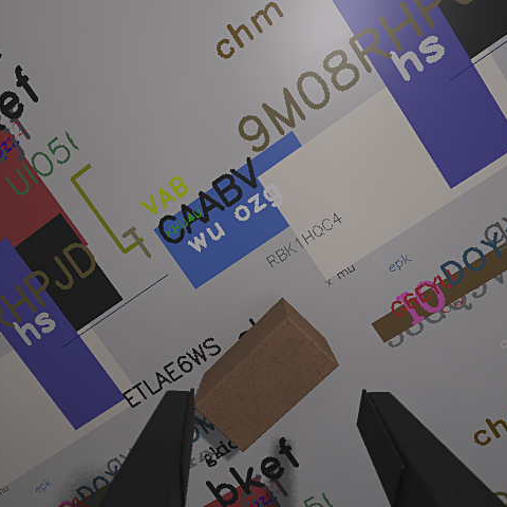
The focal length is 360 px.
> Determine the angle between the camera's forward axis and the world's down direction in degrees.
roughly 8°
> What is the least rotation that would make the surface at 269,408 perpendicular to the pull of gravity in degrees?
roughly 0°
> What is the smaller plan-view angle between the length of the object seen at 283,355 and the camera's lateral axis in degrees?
roughly 46°
